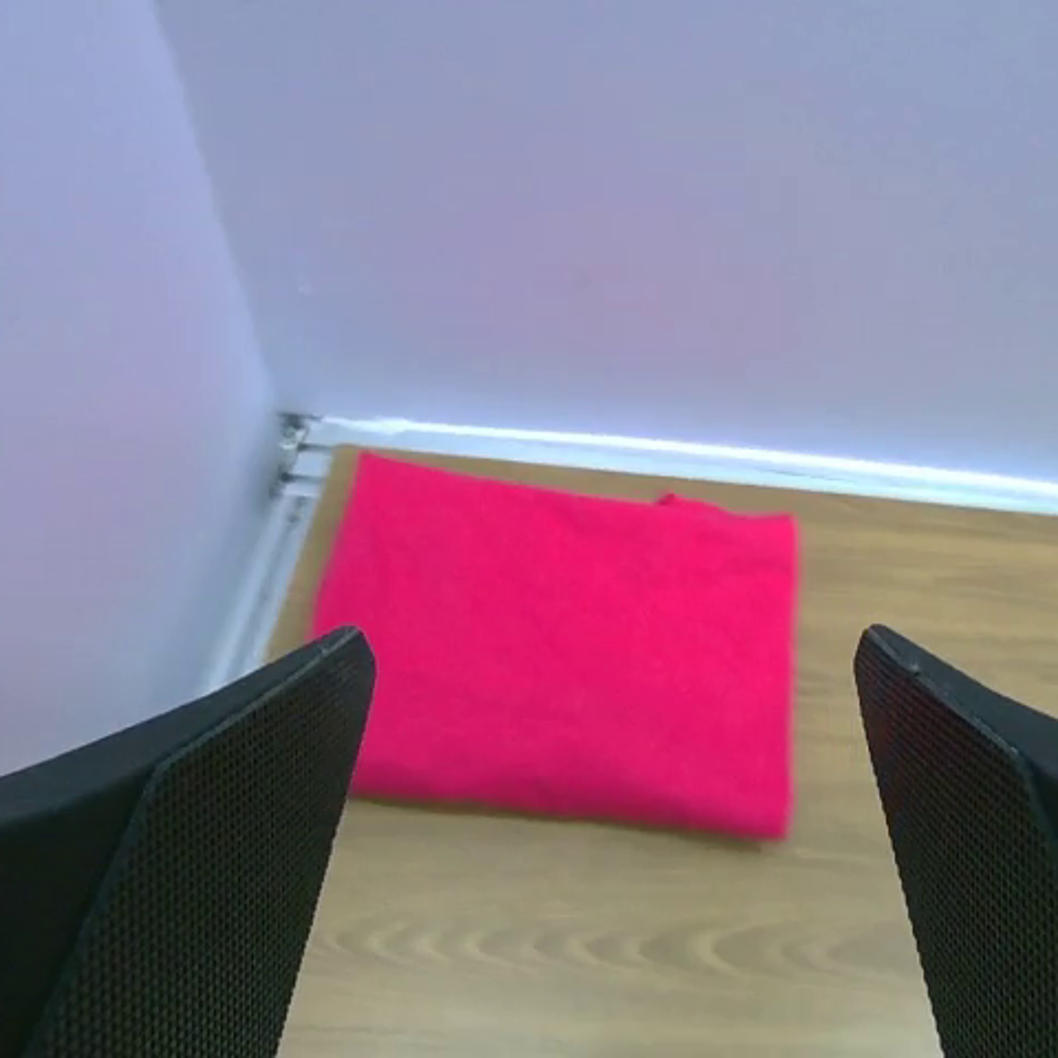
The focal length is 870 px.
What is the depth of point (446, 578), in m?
0.516
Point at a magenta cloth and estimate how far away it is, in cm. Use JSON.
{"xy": [583, 651], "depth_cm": 50.6}
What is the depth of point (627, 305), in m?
0.544
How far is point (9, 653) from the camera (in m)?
0.350
